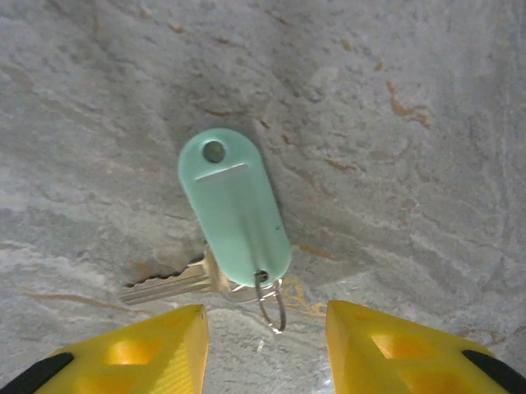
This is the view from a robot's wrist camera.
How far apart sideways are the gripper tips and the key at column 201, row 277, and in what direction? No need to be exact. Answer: Left by 2 cm
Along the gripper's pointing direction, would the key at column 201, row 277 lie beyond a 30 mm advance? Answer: No
